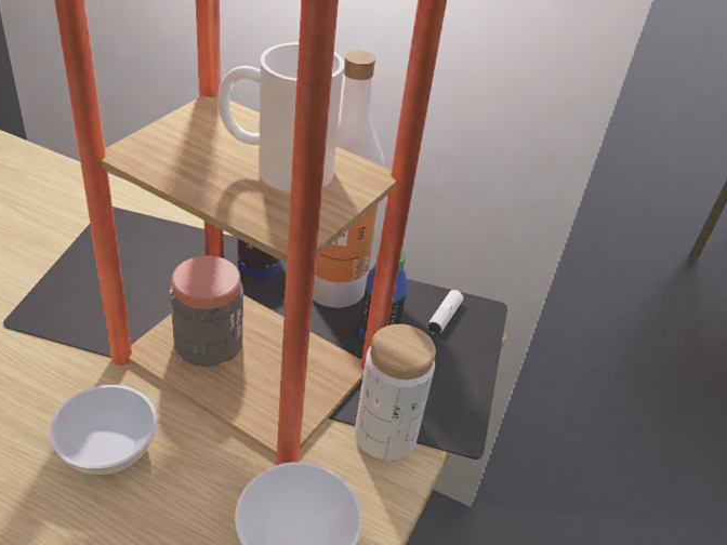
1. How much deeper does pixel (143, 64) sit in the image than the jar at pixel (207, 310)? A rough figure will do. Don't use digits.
Fifty-nine centimetres
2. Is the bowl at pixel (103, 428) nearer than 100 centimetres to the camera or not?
Yes
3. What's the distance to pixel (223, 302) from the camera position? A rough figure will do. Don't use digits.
Seventy-six centimetres
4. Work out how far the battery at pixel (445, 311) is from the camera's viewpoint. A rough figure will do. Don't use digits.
Ninety-one centimetres
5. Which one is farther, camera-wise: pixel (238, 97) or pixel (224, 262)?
Pixel (238, 97)
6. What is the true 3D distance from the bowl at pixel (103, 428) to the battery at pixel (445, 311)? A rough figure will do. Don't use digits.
Forty centimetres
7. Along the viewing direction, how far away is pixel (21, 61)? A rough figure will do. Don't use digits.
One hundred forty-nine centimetres
